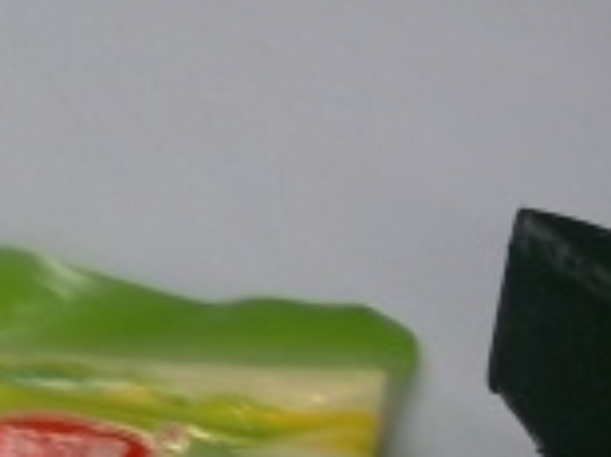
Relative to the camera, pixel x=471, y=218 sits at a depth of 0.269 metres.
From the look of it, pixel x=210, y=108 is 0.298 metres from the camera.
The estimated depth of pixel x=61, y=313 from the camera is 0.217 metres.
Along the camera's viewing axis, pixel x=573, y=131 is 0.298 metres out.
The estimated depth of pixel x=187, y=65 from the camera is 0.315 metres.
Of pixel x=175, y=1 and pixel x=116, y=360, the lower depth value goes to pixel x=116, y=360.
Taking depth into account, pixel x=175, y=1 and pixel x=573, y=131 are 0.156 metres apart.
